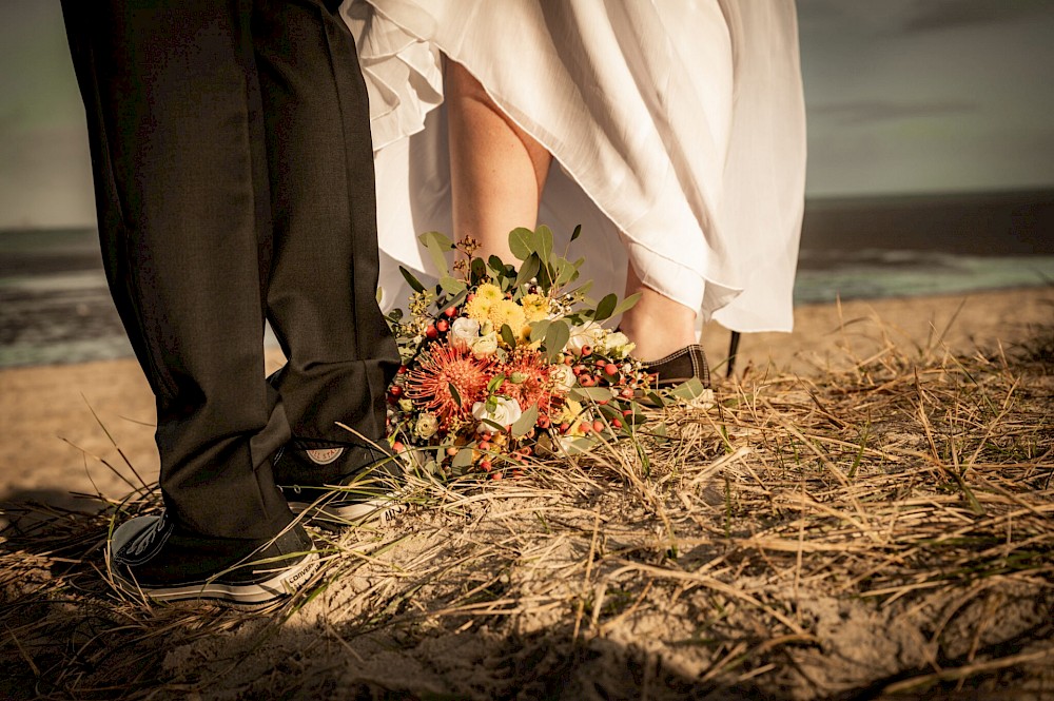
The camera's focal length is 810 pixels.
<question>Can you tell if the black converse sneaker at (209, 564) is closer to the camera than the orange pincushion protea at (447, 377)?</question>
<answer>Yes</answer>
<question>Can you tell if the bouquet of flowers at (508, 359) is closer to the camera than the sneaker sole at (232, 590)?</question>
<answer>No</answer>
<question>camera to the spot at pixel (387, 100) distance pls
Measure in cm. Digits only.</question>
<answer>134.6</answer>
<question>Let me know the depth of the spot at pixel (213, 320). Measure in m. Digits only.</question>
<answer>0.904</answer>
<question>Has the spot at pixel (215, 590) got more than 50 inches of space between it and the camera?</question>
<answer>No</answer>
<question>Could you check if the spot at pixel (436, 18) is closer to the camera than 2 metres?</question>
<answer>Yes</answer>
